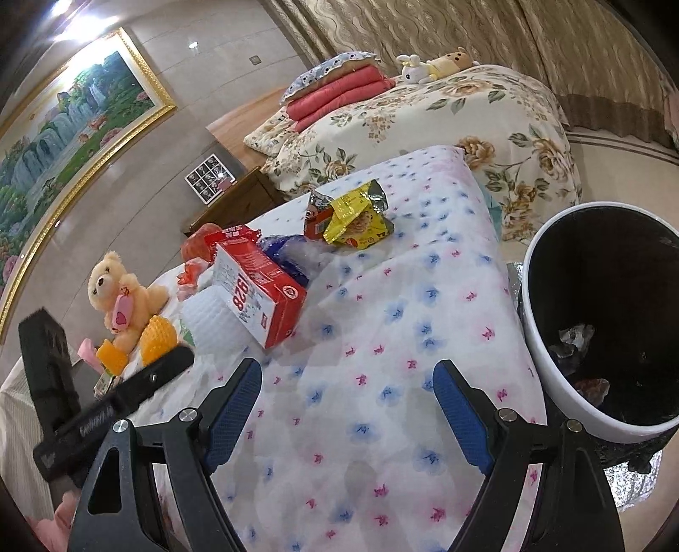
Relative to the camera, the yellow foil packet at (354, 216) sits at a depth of 19.9 centimetres.
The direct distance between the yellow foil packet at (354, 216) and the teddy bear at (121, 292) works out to 54.2 centimetres.
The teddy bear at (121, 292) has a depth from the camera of 41.3 centimetres.
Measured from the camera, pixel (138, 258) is 124.7 centimetres away.
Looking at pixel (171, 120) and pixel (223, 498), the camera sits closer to pixel (223, 498).
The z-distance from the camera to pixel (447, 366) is 10.4 centimetres.
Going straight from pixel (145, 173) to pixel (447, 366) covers 183.4 centimetres.
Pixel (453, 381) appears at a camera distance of 9.3 centimetres.
